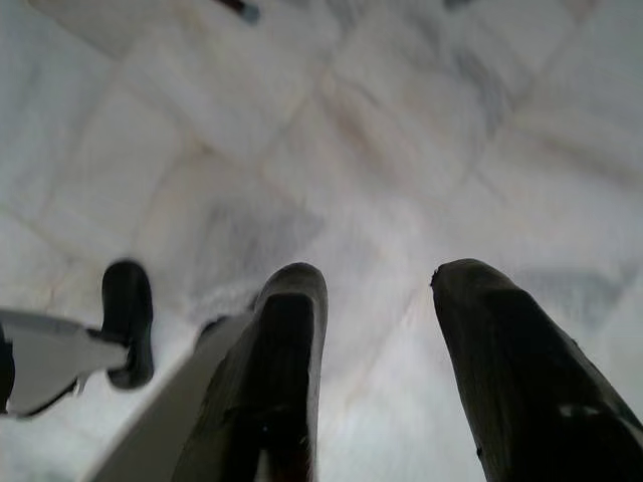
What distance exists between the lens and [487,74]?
2.116 feet

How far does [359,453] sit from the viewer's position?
655 mm

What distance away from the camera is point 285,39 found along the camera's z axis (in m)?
0.64

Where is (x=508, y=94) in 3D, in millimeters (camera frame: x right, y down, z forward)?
(298, -225, 646)

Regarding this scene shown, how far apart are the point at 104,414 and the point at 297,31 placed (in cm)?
68.0

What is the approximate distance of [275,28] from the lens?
0.64 meters

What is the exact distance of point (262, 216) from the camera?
652 millimetres

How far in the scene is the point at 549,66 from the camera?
64.7 centimetres

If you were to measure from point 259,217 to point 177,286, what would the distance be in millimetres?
173

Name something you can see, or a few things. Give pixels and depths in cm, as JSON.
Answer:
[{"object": "floor", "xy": [401, 130], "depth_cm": 65.7}]

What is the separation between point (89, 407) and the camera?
645 mm

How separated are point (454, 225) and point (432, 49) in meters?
0.28

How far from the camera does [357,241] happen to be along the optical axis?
0.66 metres

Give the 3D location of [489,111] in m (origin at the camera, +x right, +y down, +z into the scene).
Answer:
(0.268, -0.198, 0.645)

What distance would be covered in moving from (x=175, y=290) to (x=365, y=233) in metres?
0.32
